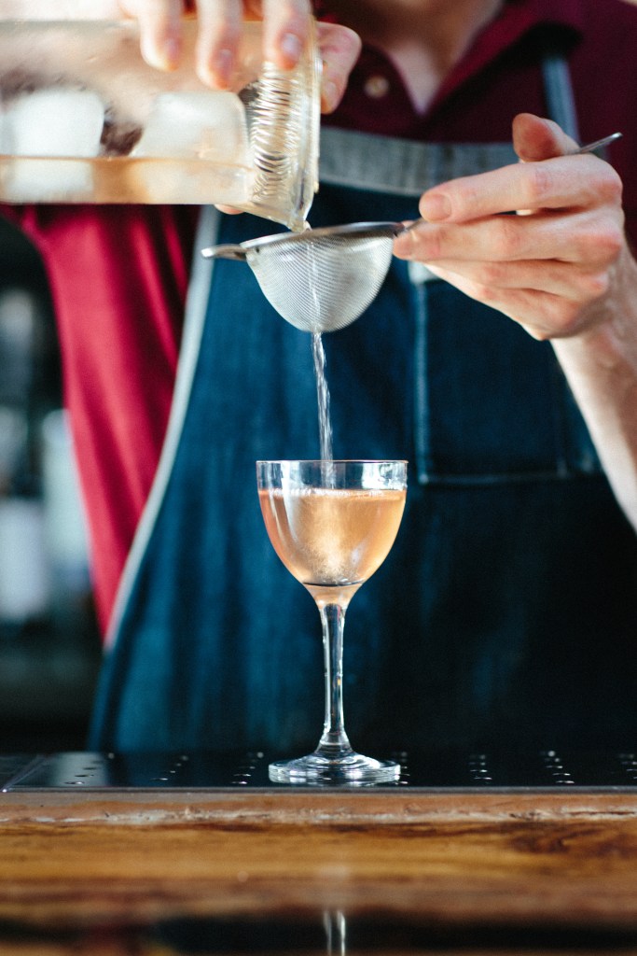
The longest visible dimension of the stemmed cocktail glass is 6.1 in.
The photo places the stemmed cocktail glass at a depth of 32.1 in.
